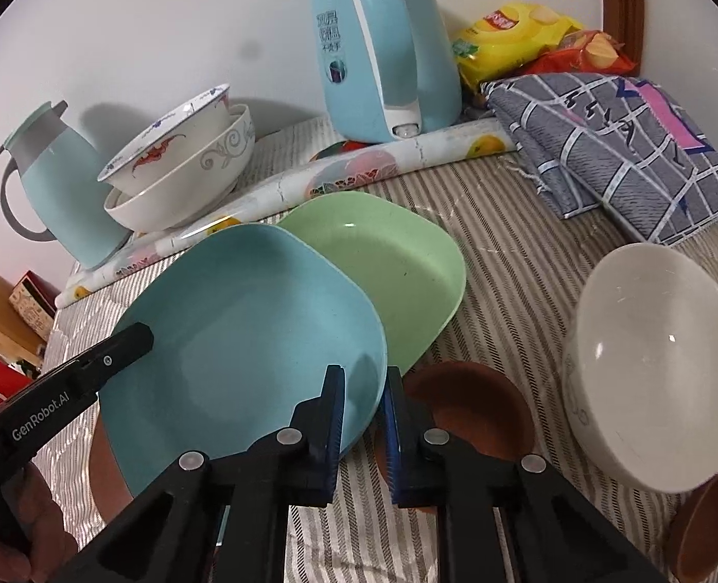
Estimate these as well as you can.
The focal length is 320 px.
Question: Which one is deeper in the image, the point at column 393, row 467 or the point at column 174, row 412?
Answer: The farther one is the point at column 174, row 412.

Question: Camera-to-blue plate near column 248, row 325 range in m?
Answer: 0.168 m, roughly.

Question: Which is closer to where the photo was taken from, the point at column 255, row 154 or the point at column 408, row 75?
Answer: Should be the point at column 408, row 75.

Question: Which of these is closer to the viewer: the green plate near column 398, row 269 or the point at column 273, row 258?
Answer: The point at column 273, row 258 is nearer.

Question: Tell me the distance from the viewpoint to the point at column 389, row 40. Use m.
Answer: The camera is 0.161 m from the point at column 389, row 40.

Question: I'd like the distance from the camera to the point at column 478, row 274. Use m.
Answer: It's about 0.196 m away.

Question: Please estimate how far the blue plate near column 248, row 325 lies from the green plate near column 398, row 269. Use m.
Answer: They're about 0.103 m apart.

